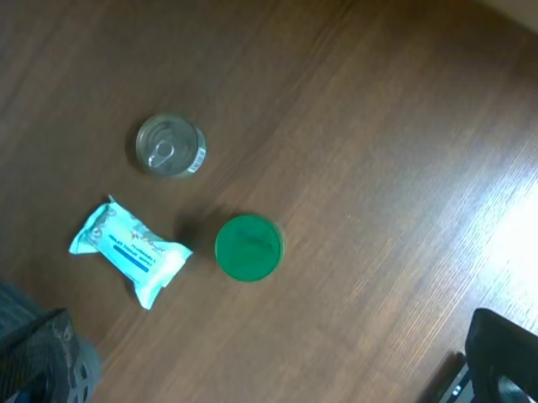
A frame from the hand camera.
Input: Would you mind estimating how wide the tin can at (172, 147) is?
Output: 8.0 centimeters
